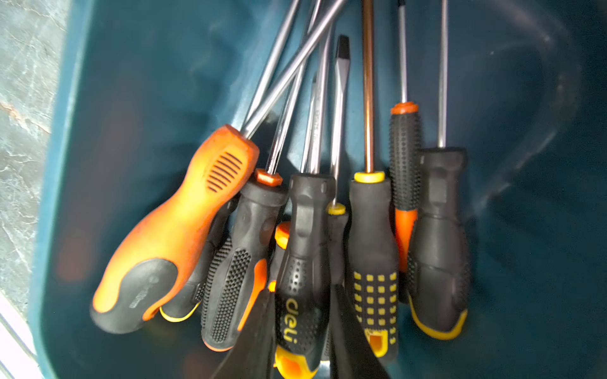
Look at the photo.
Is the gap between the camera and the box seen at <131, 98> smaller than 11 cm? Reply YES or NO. YES
